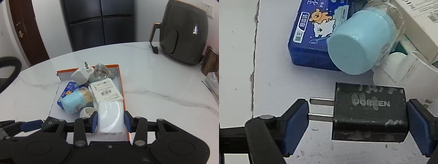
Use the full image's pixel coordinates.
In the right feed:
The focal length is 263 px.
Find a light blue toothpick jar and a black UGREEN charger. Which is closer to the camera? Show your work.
Light blue toothpick jar: pixel (359, 45), depth: about 20.0 cm
Black UGREEN charger: pixel (370, 115), depth: about 14.1 cm
Compare the depths: 14.1 < 20.0
Closer to the camera: black UGREEN charger
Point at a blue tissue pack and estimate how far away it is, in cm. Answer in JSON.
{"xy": [310, 31], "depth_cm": 25.1}
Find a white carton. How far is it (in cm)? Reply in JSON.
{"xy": [433, 20], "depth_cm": 24.6}
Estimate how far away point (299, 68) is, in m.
0.263
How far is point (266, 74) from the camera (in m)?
0.254
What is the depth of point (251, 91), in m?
0.242
